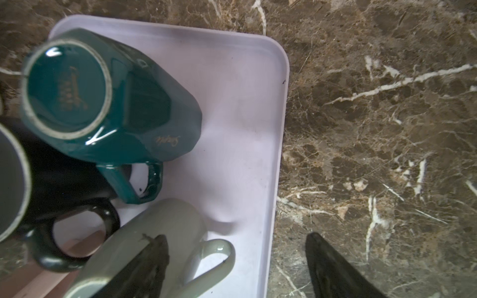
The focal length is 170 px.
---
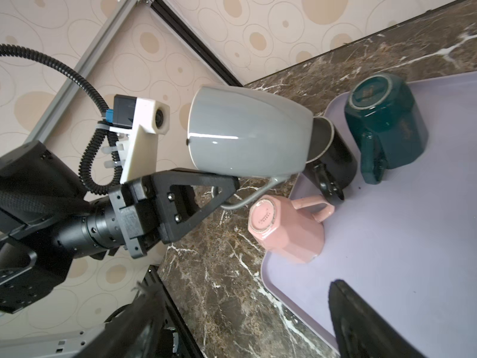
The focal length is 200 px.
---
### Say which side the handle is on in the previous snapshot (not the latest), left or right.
left

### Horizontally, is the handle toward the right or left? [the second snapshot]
right

